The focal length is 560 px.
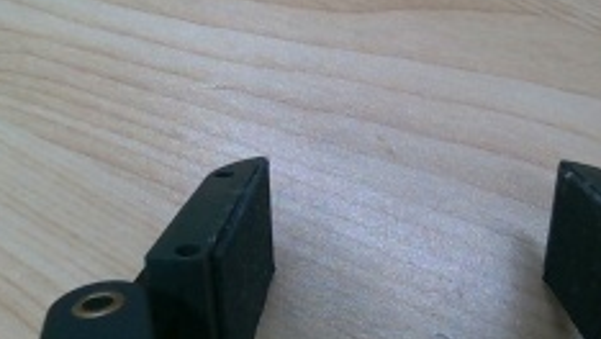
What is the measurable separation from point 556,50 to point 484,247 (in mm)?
57

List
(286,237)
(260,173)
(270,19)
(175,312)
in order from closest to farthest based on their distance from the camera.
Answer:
(175,312) → (260,173) → (286,237) → (270,19)

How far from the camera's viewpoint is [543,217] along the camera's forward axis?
0.109 metres

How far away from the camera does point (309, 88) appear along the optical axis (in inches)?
5.14

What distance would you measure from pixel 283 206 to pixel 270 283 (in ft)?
0.054

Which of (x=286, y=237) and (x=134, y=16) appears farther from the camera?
(x=134, y=16)

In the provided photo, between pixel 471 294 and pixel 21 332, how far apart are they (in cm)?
8.3

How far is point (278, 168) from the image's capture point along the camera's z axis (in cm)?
12.0

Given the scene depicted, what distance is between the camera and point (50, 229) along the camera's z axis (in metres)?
0.118

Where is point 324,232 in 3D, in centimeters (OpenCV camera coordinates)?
(0.5, 1.3, 11.1)

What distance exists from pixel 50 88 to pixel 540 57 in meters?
0.116

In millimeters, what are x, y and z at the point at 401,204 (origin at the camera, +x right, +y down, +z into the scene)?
(21, 7, 113)

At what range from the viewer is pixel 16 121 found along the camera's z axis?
0.133 metres

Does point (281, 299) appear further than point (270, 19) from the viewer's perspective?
No

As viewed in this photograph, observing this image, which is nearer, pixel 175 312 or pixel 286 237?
pixel 175 312

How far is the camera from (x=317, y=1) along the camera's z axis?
14.5 centimetres

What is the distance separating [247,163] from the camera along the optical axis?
0.094 metres

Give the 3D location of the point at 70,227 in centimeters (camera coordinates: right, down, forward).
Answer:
(-4.6, 1.2, 11.8)

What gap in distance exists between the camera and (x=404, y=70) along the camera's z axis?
0.131 meters

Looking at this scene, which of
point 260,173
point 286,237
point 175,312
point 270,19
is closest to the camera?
point 175,312

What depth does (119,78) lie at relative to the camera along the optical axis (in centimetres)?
13.7

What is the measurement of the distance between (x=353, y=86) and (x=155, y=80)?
1.82 inches
